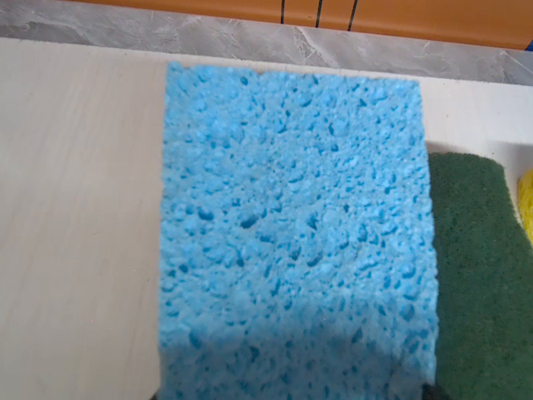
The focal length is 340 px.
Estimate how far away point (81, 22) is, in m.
0.31
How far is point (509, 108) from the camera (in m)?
0.22
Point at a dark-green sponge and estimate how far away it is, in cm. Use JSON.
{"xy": [509, 364], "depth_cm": 13.0}
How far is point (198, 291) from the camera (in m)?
0.08
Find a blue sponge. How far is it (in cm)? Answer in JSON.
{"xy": [300, 265], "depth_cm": 8.9}
